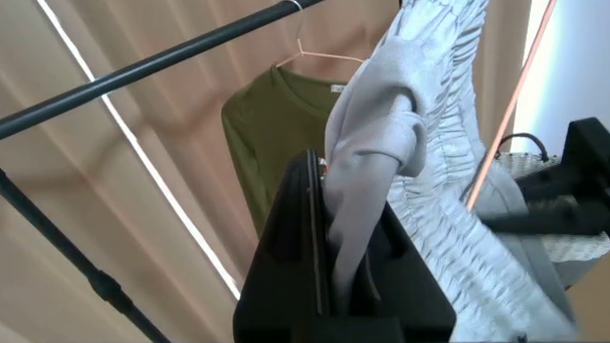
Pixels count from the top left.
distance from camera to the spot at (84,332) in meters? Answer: 0.774 metres.
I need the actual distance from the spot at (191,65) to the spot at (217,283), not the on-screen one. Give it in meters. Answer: Just about 0.569 metres.
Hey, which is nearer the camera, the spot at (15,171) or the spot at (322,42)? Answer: The closer one is the spot at (15,171).
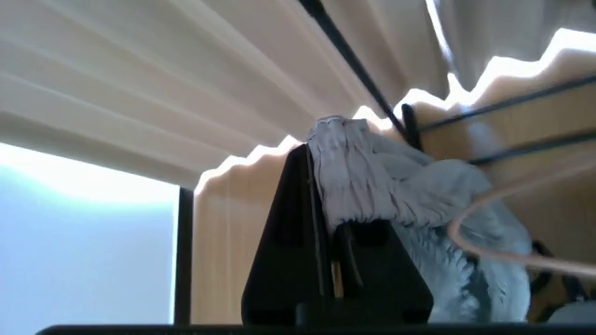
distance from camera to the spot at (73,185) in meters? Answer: 1.251 metres.
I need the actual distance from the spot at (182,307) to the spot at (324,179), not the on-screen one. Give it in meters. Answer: Just about 1.744 metres.
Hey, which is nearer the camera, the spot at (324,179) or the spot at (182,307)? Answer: The closer one is the spot at (324,179).
